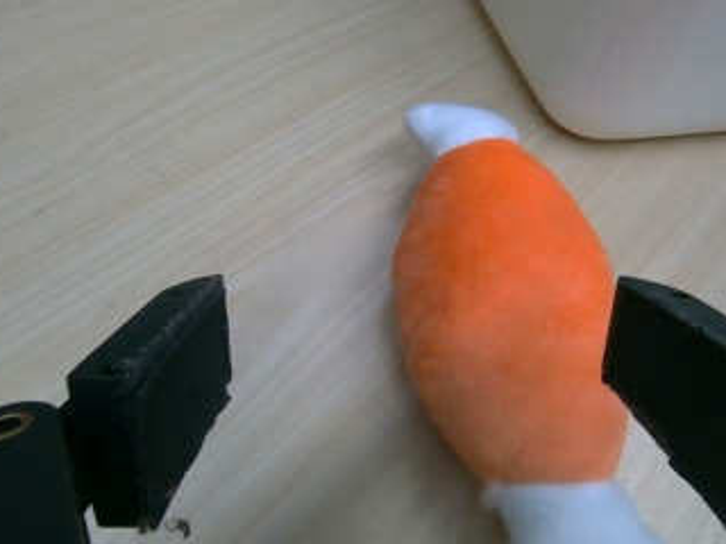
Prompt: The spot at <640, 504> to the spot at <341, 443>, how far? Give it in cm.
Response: Approx. 10.2 cm.

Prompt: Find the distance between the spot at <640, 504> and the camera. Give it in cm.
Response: Approx. 16.1 cm.

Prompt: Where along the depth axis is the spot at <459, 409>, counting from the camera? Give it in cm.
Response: Approx. 13.9 cm.

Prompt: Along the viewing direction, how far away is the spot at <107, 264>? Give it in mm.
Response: Approx. 195 mm.

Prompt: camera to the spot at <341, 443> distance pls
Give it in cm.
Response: Approx. 16.6 cm.

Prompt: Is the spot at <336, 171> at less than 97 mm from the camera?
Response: No.

